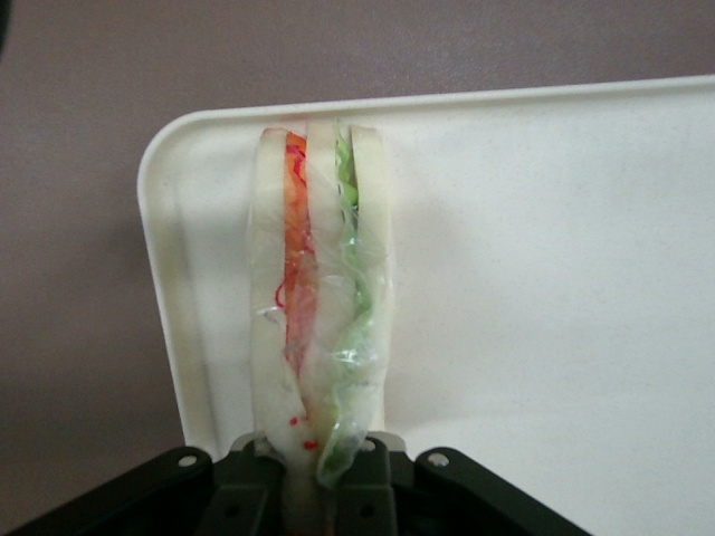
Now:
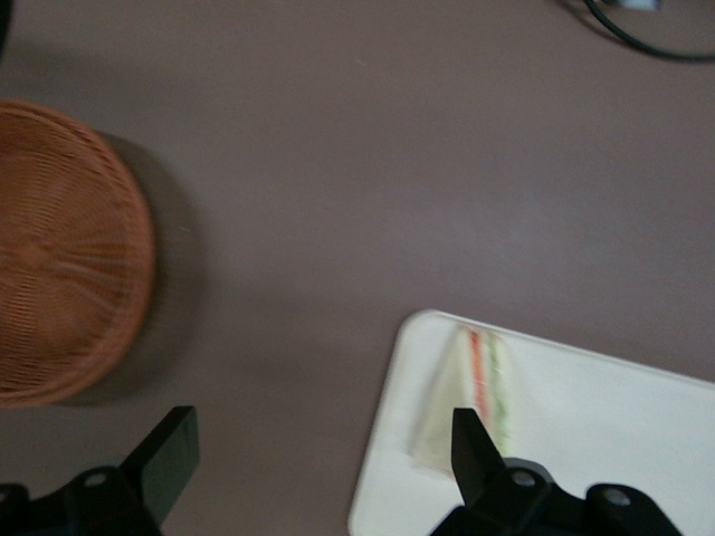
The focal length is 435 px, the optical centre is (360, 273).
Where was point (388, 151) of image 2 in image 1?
out of view
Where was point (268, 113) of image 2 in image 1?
out of view
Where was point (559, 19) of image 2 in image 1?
out of view
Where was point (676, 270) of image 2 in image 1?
out of view
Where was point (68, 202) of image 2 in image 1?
out of view
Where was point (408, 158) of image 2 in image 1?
out of view
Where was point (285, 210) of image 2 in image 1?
out of view
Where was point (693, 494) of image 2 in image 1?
out of view
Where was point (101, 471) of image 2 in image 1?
on the gripper
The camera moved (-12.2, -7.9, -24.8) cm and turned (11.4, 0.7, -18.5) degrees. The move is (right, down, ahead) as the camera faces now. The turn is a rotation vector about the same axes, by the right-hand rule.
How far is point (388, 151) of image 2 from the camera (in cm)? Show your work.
In image 1: out of view, so can't triangulate
Estimated depth ≈ 44.2 cm
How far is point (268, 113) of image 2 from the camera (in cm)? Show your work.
In image 1: out of view, so can't triangulate
Estimated depth ≈ 44.6 cm
